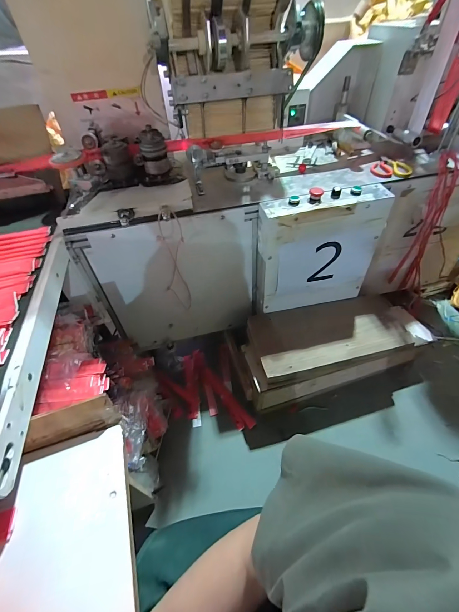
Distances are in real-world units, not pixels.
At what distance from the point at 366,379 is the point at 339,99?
1.017 meters

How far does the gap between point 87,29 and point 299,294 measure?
0.901m

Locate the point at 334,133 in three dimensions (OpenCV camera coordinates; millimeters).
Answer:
(396, -652, 1068)

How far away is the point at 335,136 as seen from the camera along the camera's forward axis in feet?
3.474

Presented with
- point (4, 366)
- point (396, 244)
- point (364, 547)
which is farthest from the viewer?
point (396, 244)

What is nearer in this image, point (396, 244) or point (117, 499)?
point (117, 499)

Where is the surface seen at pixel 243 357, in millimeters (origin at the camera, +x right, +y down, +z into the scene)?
(48, 174, 959)

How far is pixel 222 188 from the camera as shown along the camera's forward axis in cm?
82.8

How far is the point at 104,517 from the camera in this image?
1.341 feet

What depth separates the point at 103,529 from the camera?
15.76 inches

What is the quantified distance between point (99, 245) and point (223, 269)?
14.32 inches

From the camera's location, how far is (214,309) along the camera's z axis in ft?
3.302

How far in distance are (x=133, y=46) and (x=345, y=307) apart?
98.0cm

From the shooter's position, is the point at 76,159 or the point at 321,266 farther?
the point at 321,266

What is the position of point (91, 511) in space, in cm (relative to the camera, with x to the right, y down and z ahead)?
(-20.2, 30.2, 41.5)

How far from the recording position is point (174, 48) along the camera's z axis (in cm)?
67.4

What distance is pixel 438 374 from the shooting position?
1.123m

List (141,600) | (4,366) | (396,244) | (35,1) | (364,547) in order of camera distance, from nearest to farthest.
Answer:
(364,547)
(141,600)
(4,366)
(35,1)
(396,244)

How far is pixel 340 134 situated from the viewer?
102.8 centimetres

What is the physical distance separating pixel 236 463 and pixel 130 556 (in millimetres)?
546

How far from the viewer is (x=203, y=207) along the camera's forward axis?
758 millimetres

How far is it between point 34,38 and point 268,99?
0.593 meters

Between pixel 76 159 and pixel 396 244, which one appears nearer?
pixel 76 159
